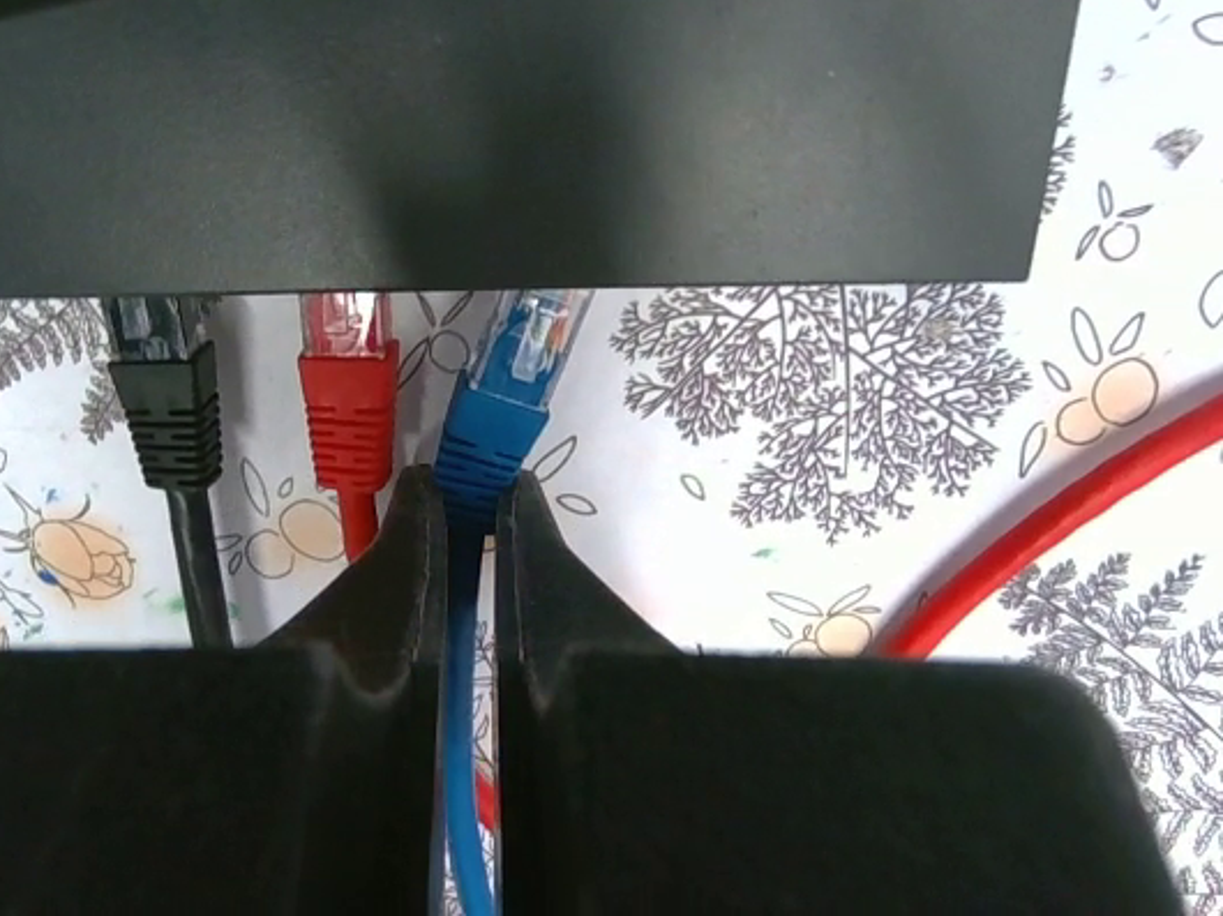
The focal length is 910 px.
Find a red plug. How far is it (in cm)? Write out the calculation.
Location: (349, 363)
Opposite edges: (308, 426), (393, 426)
Apparent size = 393 − 308 = 85 px
True size ≈ 1.3 cm
Distance from the camera = focal length × true size / apparent size = 910 × 1.3 / 85 = 13.9 cm
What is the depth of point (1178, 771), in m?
0.17
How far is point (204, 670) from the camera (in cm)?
3.4
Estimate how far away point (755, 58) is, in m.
0.10
